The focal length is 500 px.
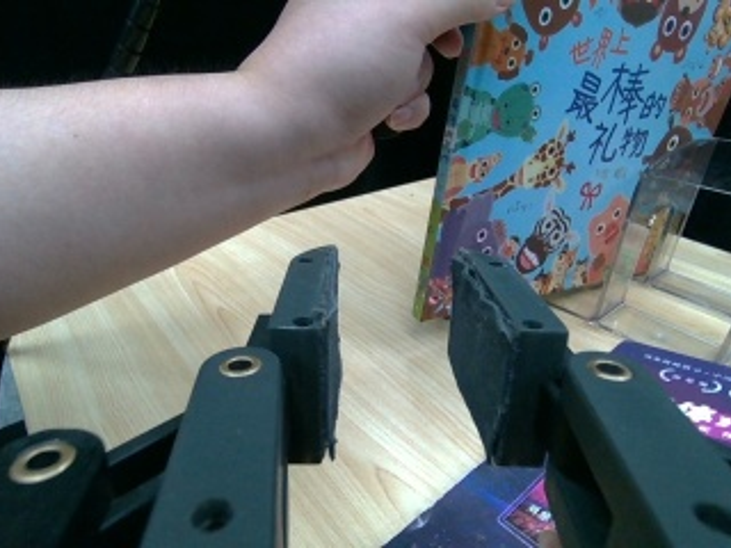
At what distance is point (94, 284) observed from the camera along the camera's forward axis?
18.5 cm

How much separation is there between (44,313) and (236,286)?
0.229 meters

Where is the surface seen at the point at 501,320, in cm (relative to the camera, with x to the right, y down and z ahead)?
(2.3, 0.8, 8.3)

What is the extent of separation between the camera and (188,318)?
0.370m

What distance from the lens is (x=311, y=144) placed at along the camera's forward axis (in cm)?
19.9

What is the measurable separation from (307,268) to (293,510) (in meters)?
0.180

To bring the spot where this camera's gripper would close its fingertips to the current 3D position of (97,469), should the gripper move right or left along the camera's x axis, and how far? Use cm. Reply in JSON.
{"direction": "left", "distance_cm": 3.6}

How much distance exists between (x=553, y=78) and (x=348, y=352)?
215 mm

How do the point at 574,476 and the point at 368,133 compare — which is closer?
the point at 574,476

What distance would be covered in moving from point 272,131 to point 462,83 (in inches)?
5.11

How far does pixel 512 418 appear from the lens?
81 millimetres

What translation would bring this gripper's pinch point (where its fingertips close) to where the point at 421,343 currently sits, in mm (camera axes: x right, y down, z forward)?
(33, 43, 241)

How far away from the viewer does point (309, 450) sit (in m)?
0.082

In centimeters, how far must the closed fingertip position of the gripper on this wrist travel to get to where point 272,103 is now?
11.0

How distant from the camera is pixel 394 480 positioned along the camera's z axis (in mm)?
253

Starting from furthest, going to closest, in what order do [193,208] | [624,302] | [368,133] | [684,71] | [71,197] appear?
[624,302], [684,71], [368,133], [193,208], [71,197]

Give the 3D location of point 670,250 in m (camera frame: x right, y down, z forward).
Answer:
(0.268, -0.021, 0.440)

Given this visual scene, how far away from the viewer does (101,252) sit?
177 millimetres

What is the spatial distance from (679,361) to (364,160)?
0.759 ft

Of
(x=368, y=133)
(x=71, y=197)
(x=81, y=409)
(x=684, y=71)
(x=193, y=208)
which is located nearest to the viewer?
(x=71, y=197)

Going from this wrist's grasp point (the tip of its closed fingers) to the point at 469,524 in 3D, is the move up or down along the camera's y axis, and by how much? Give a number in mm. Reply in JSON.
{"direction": "down", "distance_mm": 99}

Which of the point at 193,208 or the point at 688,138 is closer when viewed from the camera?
the point at 193,208

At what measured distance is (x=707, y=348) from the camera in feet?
1.173

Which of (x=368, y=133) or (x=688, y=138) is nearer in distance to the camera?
(x=368, y=133)

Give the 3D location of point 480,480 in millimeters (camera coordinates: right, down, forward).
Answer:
(53, 95, 229)

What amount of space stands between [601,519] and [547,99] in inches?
11.20

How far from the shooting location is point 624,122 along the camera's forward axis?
349mm
